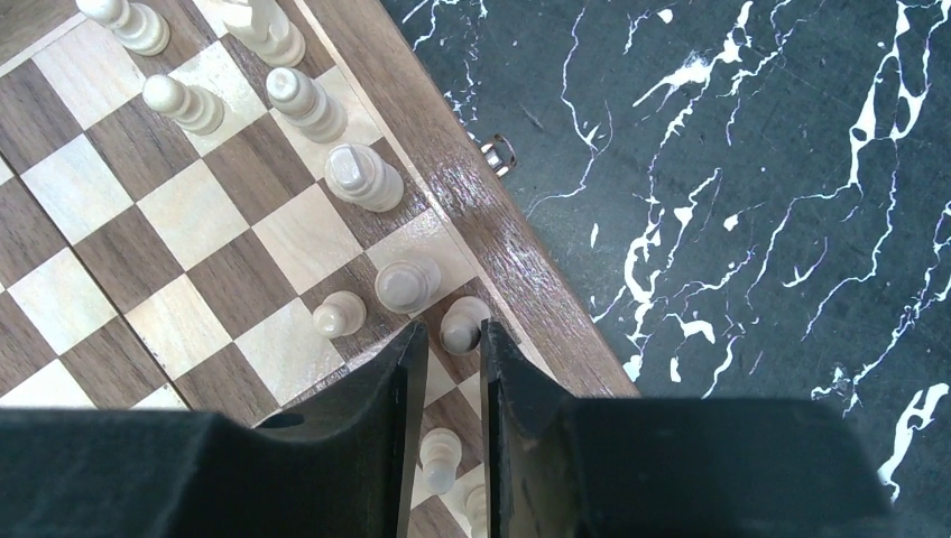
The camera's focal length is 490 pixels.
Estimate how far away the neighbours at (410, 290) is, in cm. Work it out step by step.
Actual size ≈ 1.6 cm
Opposite edges: (400, 259), (418, 313)
Apparent size = √((418 − 400)² + (313 − 259)²) = 57 px
Depth = focal length × actual size / apparent size = 490 × 1.6 / 57 = 13.8 cm
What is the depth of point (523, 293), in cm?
18.2
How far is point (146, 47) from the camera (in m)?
0.167
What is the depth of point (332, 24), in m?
0.173
